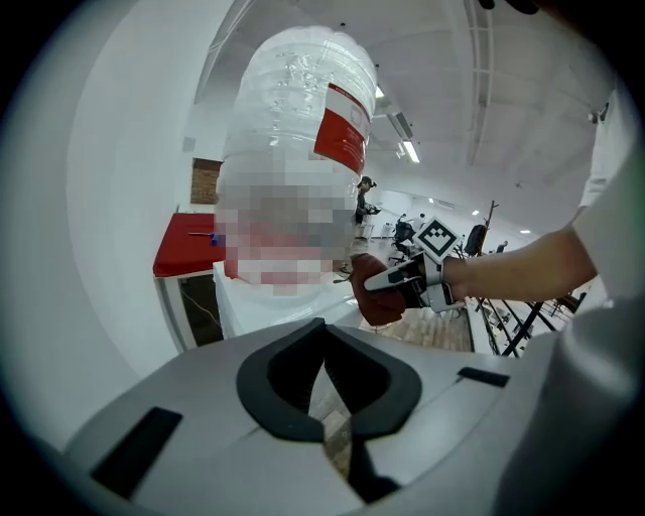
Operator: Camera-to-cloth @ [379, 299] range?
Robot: 275 millimetres
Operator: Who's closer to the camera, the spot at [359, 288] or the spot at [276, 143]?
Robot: the spot at [276, 143]
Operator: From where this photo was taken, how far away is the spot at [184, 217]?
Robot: 984 millimetres
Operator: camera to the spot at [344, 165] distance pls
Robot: 171 millimetres
